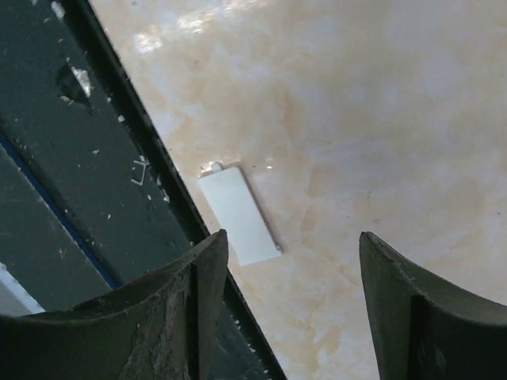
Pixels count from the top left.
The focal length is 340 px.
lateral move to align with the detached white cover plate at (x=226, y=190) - left 0.036 m
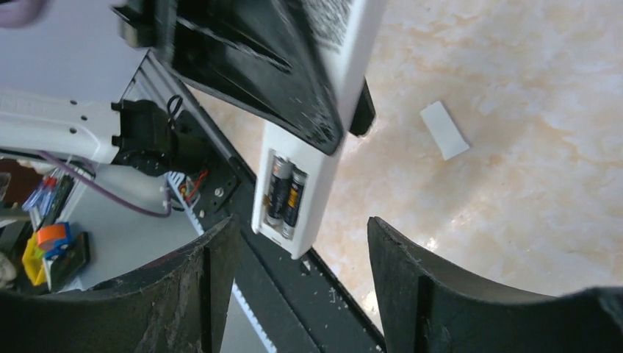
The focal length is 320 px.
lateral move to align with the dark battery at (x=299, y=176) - left 0.002 m
